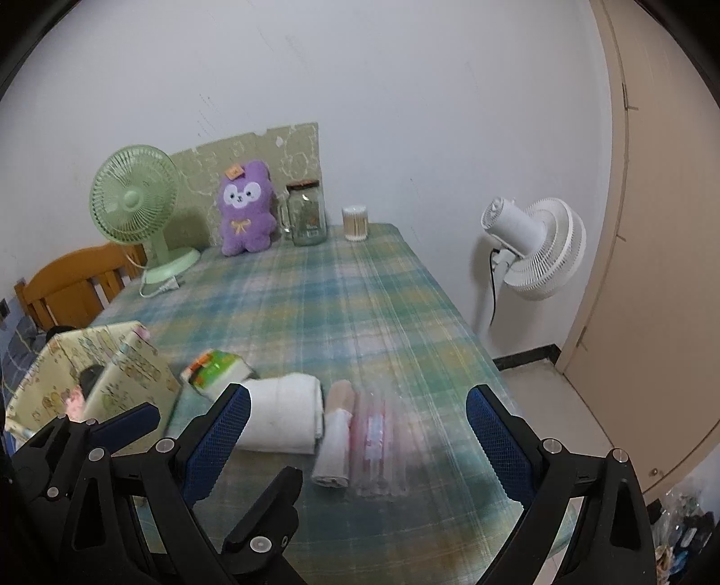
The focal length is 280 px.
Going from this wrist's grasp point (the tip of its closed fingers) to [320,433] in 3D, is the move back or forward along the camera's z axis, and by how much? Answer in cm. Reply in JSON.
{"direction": "forward", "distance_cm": 8.3}

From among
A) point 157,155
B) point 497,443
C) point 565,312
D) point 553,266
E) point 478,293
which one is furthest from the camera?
point 565,312

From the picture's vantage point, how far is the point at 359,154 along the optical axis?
61.0cm

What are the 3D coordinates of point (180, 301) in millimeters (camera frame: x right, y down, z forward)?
(-330, -16, 441)

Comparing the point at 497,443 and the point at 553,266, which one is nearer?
the point at 497,443

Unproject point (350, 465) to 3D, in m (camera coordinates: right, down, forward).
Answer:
(-0.006, 0.123, 0.197)

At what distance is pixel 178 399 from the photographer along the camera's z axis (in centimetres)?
25.4

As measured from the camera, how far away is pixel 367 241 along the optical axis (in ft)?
1.957

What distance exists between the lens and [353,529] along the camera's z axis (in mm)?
152

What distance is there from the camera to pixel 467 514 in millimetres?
151

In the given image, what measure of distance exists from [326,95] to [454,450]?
2.363 ft

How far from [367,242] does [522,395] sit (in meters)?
0.996

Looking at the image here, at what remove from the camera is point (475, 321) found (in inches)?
37.54

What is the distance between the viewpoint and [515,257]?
24.68 inches

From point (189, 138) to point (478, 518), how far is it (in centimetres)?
86.3

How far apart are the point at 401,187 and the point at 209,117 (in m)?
0.539

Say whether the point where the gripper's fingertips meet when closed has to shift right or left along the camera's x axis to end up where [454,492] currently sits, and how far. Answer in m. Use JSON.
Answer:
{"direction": "right", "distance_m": 0.073}

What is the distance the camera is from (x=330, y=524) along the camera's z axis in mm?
156

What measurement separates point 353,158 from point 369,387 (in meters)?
0.568

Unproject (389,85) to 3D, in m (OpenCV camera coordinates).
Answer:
(0.077, -0.548, 0.511)

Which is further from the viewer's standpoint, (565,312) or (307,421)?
(565,312)

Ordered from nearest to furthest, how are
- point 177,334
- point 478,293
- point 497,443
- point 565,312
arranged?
point 497,443 → point 177,334 → point 478,293 → point 565,312

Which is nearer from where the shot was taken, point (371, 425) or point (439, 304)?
point (371, 425)

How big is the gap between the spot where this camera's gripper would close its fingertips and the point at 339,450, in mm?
95

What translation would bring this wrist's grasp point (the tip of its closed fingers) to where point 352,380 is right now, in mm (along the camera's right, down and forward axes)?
(-6, 35, 146)

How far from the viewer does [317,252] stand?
1.849 feet

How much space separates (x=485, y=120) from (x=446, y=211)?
303 millimetres
